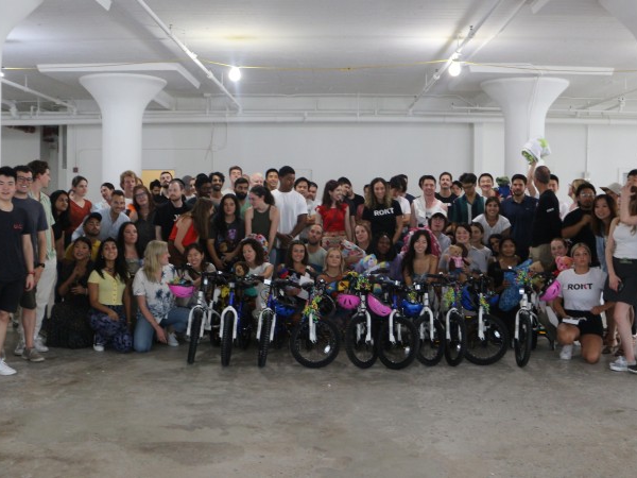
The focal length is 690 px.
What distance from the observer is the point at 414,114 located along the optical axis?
14968 mm

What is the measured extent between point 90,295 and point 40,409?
1.90 m

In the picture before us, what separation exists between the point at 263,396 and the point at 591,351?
2.99 metres

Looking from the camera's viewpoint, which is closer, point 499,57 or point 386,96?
point 499,57

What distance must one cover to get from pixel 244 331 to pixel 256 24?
4655mm

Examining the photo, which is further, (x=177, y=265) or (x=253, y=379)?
(x=177, y=265)

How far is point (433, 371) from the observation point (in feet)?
18.7

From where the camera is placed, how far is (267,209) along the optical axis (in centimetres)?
702

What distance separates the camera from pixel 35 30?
9442mm

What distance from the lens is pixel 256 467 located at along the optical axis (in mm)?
3551

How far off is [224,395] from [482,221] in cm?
379

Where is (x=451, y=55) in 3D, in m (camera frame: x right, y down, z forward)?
(2.09, -2.87, 10.77)

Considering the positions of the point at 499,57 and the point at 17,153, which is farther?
the point at 17,153

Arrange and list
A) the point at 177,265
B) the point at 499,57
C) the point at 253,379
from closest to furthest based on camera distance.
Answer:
the point at 253,379
the point at 177,265
the point at 499,57

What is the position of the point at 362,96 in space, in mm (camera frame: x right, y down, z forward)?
(989, -3206, 15414)

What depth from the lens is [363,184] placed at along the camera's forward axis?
611 inches

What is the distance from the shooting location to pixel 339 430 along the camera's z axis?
415 cm

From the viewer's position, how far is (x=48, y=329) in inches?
256

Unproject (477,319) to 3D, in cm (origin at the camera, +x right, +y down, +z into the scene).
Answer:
(141, 71, 612)

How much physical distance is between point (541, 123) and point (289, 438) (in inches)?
384

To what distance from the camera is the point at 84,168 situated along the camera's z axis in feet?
51.4

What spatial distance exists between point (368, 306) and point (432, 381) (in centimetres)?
85

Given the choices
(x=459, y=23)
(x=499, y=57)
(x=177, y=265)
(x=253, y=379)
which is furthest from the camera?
(x=499, y=57)
